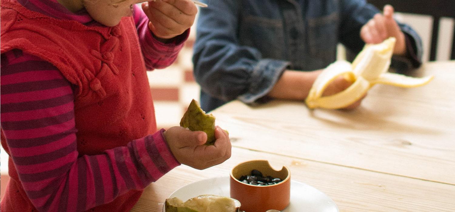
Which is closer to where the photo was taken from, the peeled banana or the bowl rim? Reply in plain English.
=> The nearer one is the bowl rim.
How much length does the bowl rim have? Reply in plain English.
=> It's about 2.5in long.
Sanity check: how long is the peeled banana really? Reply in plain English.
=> Estimated 7.8in.
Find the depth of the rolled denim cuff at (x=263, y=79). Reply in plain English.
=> The camera is 40.9in from the rolled denim cuff at (x=263, y=79).
